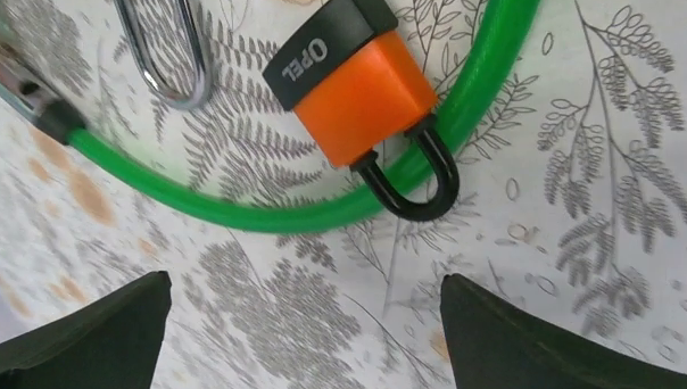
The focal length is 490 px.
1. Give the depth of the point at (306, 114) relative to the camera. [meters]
0.157
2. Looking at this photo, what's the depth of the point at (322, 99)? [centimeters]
15.1
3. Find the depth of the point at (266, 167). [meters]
0.216
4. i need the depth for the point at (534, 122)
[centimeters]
14.8
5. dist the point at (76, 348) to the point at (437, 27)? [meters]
0.125
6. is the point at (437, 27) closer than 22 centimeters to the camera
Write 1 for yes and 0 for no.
1
